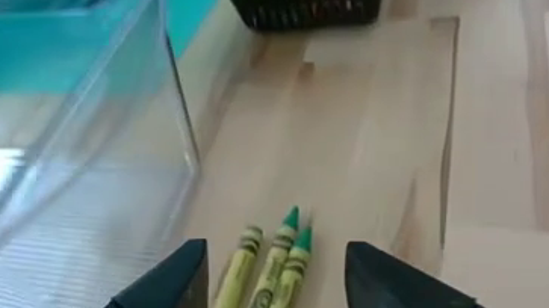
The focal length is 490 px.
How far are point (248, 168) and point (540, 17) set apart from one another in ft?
0.615

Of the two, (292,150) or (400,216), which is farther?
(292,150)

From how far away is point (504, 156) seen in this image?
226 mm

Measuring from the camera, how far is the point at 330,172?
238mm

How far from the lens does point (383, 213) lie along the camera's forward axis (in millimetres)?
216

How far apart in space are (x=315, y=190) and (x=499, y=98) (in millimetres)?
104

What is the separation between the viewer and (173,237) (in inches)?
8.94

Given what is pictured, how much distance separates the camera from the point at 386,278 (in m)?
0.086

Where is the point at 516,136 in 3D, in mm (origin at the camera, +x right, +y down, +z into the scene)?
(110, -8, 233)

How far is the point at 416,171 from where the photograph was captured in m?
0.229

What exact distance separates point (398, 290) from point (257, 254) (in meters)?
0.134

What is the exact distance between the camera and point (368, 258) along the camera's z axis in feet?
0.316

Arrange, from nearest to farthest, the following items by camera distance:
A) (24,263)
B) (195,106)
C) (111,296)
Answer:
(111,296), (24,263), (195,106)

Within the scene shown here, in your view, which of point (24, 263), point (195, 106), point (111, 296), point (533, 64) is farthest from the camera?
point (195, 106)

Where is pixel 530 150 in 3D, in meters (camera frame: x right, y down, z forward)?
(0.112, -0.001, 0.226)

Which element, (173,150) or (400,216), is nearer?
(400,216)

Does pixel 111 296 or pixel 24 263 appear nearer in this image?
pixel 111 296

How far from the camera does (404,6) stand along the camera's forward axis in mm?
326

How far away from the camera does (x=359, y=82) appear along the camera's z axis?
0.281 meters

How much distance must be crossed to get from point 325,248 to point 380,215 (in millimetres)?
28

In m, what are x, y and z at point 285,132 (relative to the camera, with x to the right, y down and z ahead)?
(0.005, -0.011, 0.265)

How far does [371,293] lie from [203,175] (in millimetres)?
173

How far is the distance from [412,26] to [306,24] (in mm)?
65
